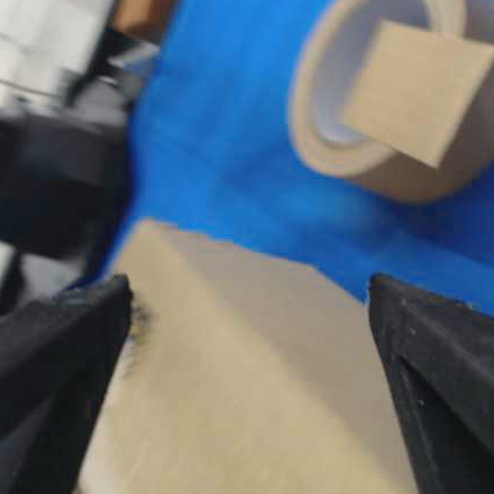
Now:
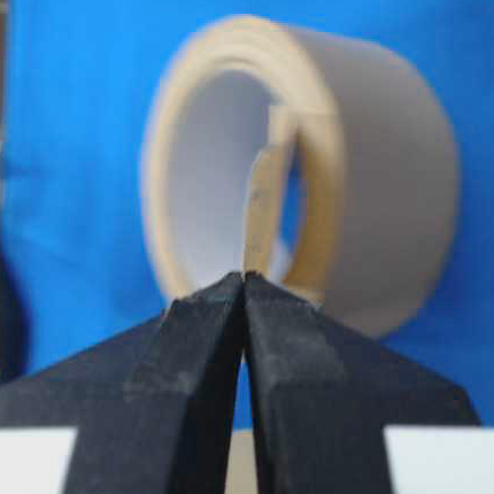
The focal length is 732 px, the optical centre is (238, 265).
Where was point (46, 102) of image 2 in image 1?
[210, 23]
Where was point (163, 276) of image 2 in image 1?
[294, 131]
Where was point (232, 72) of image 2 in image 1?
out of view
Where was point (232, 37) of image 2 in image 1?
out of view
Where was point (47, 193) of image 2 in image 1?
[188, 93]
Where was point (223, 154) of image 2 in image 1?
[360, 62]
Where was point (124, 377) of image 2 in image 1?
on the gripper
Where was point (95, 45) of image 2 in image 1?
out of view
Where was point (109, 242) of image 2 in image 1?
[233, 134]
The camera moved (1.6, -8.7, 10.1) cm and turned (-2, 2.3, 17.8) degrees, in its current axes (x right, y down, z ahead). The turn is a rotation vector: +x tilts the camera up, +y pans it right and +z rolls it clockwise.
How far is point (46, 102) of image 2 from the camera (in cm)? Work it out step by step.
In image 1: (210, 23)
Lens distortion: small
With the camera's turn undone = (210, 23) rotated by (2, -2.3, -17.8) degrees = (103, 19)
Parallax in y = 19 - 102 = -83 px
Pixels from centre = 19 - 265 = -246 px
Depth = (focal length · move down - pixels from centre · move ahead) / parallax = (732 · (-8.7) - (-246) · 10.1) / (-83) = (-6368.4 - (-2484.6)) / (-83) = -3883.8 / (-83) = 46.8 cm
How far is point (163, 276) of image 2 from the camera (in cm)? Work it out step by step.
In image 1: (294, 131)
Lens distortion: small
With the camera's turn undone = (294, 131) rotated by (2, -2.3, -17.8) degrees = (217, 99)
Parallax in y = 99 - 276 = -177 px
Pixels from centre = 99 - 265 = -166 px
Depth = (focal length · move down - pixels from centre · move ahead) / parallax = (732 · (-8.7) - (-166) · 10.1) / (-177) = (-6368.4 - (-1676.6)) / (-177) = -4691.8 / (-177) = 26.5 cm
